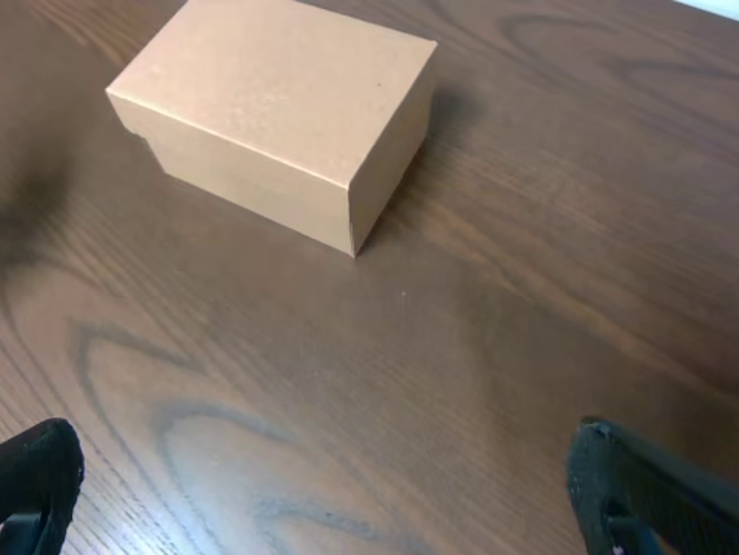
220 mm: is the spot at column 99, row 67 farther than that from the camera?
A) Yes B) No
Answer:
A)
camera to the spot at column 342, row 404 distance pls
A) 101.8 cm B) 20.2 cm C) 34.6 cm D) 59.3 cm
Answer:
C)
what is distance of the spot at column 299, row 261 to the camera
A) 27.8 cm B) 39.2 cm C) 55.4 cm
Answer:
B)
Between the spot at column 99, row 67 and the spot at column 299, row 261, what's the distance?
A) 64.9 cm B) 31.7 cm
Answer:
B)
